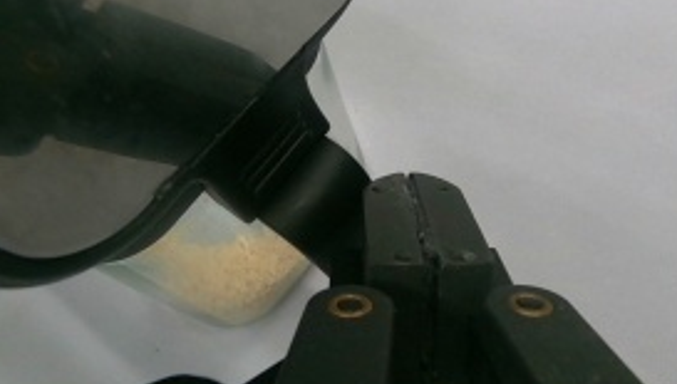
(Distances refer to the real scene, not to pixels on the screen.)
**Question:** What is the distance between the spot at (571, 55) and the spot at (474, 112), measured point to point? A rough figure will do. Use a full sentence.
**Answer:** A straight line from the spot at (571, 55) to the spot at (474, 112) would be 39 mm long.

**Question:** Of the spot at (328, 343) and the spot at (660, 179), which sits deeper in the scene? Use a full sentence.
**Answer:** Of the spot at (328, 343) and the spot at (660, 179), the more distant from the viewpoint is the spot at (660, 179).

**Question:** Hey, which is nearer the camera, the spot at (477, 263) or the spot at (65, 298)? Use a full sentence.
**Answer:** The nearer to the camera, of the spot at (477, 263) and the spot at (65, 298), is the spot at (477, 263).

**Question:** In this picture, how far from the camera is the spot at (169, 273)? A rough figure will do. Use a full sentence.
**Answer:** The distance between the camera and the spot at (169, 273) comes out to 177 mm.

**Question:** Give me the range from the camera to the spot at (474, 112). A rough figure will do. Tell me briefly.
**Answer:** The spot at (474, 112) sits 177 mm from the camera.

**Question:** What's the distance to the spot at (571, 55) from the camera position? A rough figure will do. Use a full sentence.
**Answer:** Along the camera's viewing axis, the spot at (571, 55) is 177 mm out.

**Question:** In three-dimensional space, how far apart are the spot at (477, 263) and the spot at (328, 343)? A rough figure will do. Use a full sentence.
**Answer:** Measured in 3D, the distance from the spot at (477, 263) to the spot at (328, 343) is 25 mm.

